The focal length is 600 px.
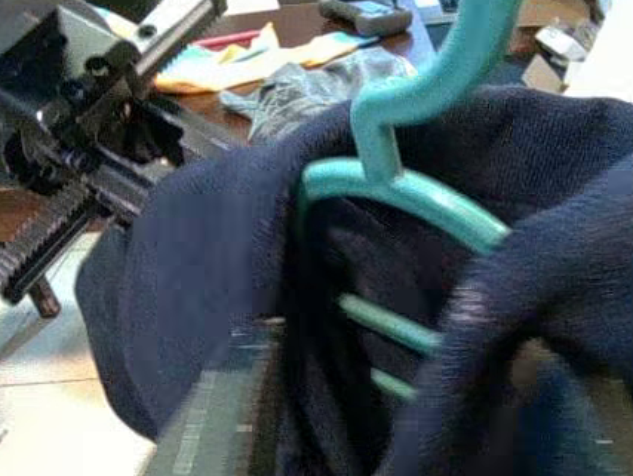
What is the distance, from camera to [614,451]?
70 millimetres

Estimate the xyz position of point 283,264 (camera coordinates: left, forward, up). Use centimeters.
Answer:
(0.5, 9.9, -0.4)

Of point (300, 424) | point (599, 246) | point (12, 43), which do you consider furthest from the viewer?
point (12, 43)

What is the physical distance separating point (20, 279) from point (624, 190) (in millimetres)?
155

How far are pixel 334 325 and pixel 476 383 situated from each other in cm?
3.5

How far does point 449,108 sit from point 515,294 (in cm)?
3.4

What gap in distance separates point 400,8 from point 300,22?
153 millimetres

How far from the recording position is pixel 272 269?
0.098 metres

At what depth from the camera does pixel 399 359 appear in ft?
0.367

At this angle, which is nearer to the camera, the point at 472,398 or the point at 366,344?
the point at 472,398

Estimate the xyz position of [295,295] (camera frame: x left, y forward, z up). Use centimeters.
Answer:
(0.4, 10.4, -1.0)

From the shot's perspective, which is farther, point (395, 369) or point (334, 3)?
point (334, 3)

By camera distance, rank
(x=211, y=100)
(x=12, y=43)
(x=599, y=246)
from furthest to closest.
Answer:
(x=211, y=100) → (x=12, y=43) → (x=599, y=246)

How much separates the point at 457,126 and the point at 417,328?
0.038 m

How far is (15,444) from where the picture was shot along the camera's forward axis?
1.206 meters

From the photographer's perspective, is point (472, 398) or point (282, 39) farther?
point (282, 39)

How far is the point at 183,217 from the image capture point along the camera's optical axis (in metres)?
0.120

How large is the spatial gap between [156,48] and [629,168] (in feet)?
0.454

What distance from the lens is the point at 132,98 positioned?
0.174 metres

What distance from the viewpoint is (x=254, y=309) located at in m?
0.101

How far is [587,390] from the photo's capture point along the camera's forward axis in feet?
0.254

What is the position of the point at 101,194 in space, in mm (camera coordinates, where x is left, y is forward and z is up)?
(59, 169, 12)

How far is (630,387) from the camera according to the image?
0.275ft
